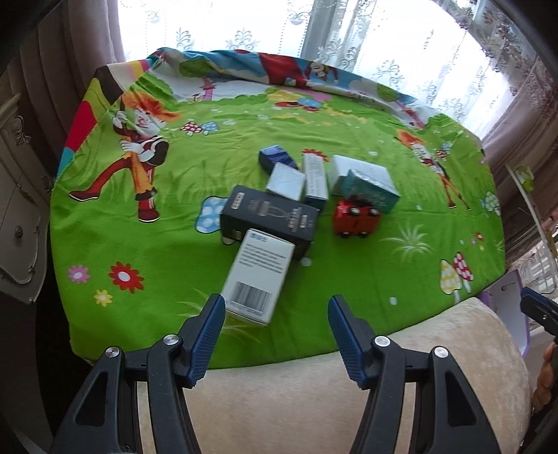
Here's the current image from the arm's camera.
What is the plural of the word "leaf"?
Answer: Leaves
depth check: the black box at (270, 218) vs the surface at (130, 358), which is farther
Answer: black box at (270, 218)
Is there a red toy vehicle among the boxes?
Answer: Yes, there is.
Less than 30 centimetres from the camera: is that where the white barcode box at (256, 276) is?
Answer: yes
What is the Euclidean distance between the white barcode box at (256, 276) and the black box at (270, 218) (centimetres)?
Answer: 5.3
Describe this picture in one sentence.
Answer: Several small boxes and a red toy vehicle sit on a bright green cloth printed with cartoon characters, mushrooms and flowers, with black gripper fingers in the foreground.
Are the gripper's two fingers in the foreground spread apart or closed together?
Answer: Spread apart
